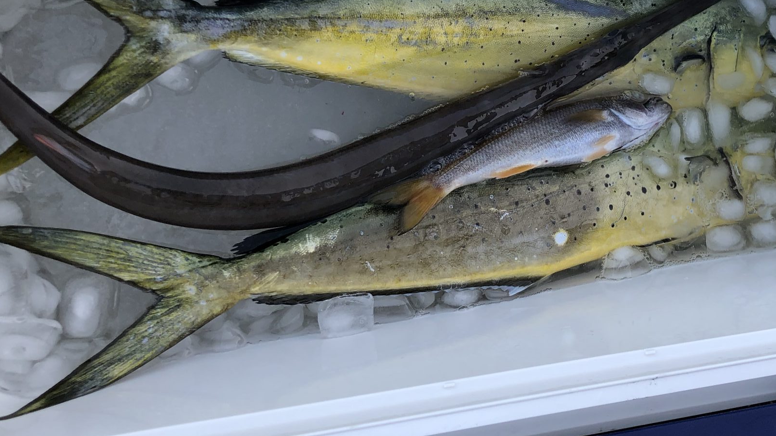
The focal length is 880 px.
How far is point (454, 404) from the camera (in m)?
0.57
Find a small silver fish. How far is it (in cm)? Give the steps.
Pixel: (538, 149)
Opposite edges: (377, 201), (666, 102)
Size in the image = √((666 - 377)² + (201 - 102)²) = 305 px
True size ≈ 24.5 cm
Distance = focal length · true size / size in the image = 880 · 24.5 / 305 = 70.7 cm
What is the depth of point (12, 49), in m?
0.69
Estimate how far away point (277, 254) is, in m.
0.66
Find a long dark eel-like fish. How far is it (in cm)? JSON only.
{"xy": [333, 166], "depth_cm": 64.0}
